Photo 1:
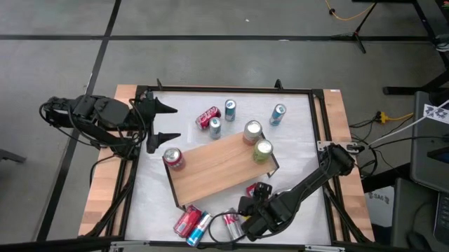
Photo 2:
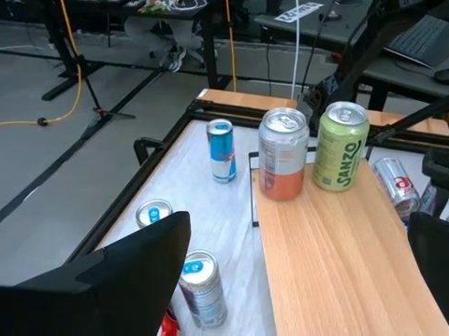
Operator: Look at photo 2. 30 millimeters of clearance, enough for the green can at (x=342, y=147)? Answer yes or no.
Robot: no
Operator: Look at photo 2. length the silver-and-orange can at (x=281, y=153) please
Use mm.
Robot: roughly 130 millimeters
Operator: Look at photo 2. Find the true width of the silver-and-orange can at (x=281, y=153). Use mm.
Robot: roughly 61 millimeters
